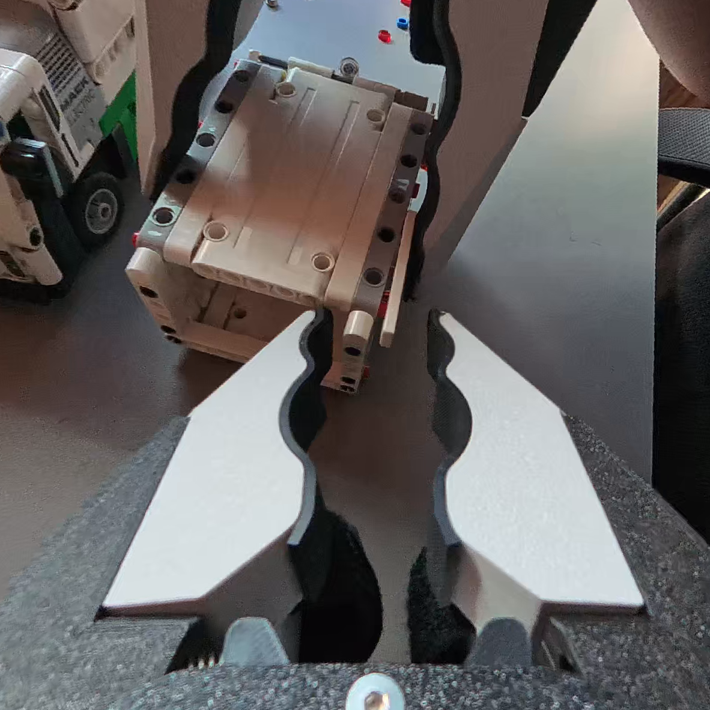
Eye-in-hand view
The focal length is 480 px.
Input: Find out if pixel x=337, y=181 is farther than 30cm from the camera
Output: nope
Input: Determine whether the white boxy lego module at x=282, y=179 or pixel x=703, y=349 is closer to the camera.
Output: the white boxy lego module at x=282, y=179
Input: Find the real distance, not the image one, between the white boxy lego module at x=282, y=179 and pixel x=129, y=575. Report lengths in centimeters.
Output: roughly 12.3cm
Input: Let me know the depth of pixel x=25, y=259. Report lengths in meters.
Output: roughly 0.164m
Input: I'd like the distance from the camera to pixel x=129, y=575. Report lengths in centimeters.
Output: roughly 6.7cm
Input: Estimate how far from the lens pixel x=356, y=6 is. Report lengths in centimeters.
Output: roughly 33.7cm
